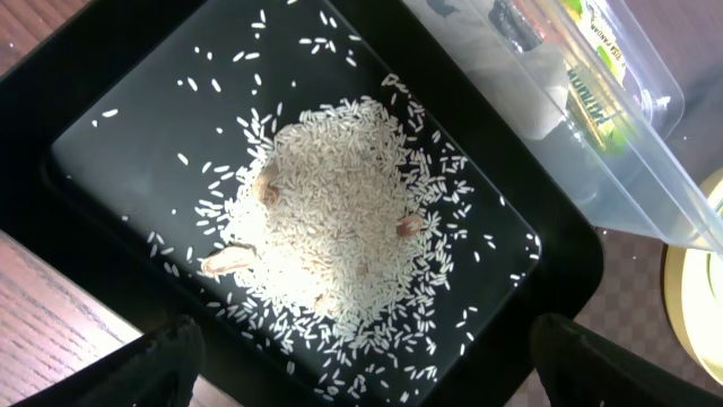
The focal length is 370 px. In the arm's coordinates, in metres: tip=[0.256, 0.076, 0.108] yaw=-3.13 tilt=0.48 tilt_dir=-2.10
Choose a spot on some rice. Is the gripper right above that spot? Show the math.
Rice: at (340, 215)
Going straight down, the gripper lands at: (309, 254)
Gap right in the picture ≈ 0.017 m
Gap up in the picture ≈ 0.022 m
Picture right, in the arm's axes = (cos(yaw), sin(yaw)) = (cos(-3.13), sin(-3.13)) = (-1.000, -0.012)
Picture up, in the arm's axes = (-sin(yaw), cos(yaw)) = (0.012, -1.000)
Move = gap right · picture right + gap up · picture up = 0.017 · (-1.000, -0.012) + 0.022 · (0.012, -1.000) = (-0.017, -0.022) m
New position = tip + move = (0.256, 0.076) + (-0.017, -0.022) = (0.239, 0.054) m
Length of the move = √((-0.017)² + (-0.022)²) = 0.028 m
Lined up (within 0.02 m)? 0.028 ≥ 0.02, so no
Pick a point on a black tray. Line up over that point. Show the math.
Black tray: at (137, 148)
Going straight down, the gripper lands at: (309, 254)
Gap right in the picture ≈ -0.087 m
Gap up in the picture ≈ 0.057 m
Picture right, in the arm's axes = (cos(yaw), sin(yaw)) = (cos(-3.13), sin(-3.13)) = (-1.000, -0.012)
Picture up, in the arm's axes = (-sin(yaw), cos(yaw)) = (0.012, -1.000)
Move = gap right · picture right + gap up · picture up = -0.087 · (-1.000, -0.012) + 0.057 · (0.012, -1.000) = (0.088, -0.056) m
New position = tip + move = (0.256, 0.076) + (0.088, -0.056) = (0.344, 0.020) m
Length of the move = √(0.088² + (-0.056)²) = 0.104 m
Lined up to begin with (within 0.02 m)? 0.104 ≥ 0.02, so no
